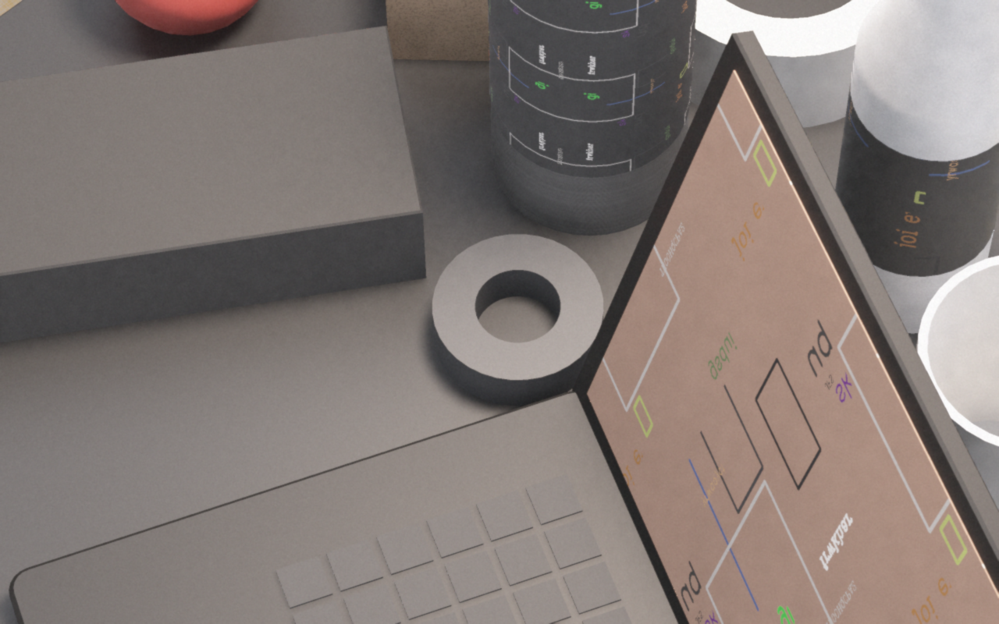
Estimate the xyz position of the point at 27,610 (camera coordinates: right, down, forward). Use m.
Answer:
(-0.167, 0.106, 1.153)

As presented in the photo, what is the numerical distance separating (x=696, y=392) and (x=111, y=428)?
23.4cm

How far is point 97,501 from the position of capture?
1.189 m

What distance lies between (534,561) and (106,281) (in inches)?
7.52

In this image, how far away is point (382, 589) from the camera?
1155mm

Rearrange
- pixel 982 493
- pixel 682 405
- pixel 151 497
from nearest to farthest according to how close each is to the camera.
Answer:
pixel 982 493 < pixel 682 405 < pixel 151 497

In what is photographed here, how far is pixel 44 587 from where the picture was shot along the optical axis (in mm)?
1158

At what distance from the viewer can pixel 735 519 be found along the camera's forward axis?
3.585 ft

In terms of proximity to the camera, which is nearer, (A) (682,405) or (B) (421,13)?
(A) (682,405)

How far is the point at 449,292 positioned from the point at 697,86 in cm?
13.7

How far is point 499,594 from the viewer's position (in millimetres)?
1155

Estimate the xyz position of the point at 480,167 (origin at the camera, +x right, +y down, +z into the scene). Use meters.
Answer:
(-0.007, -0.056, 1.265)

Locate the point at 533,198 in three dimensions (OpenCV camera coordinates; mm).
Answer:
(13, -43, 1238)

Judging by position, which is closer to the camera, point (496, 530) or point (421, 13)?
point (496, 530)

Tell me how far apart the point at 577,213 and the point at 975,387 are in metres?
0.167

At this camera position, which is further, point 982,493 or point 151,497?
point 151,497

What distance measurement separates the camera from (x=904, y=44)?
1.095 meters

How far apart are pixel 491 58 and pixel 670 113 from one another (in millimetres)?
69

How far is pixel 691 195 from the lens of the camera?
3.562 feet

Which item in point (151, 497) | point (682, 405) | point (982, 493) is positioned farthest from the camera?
point (151, 497)

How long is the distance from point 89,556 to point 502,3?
24.6 centimetres

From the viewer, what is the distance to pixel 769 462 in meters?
1.064

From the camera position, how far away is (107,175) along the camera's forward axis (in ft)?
3.964
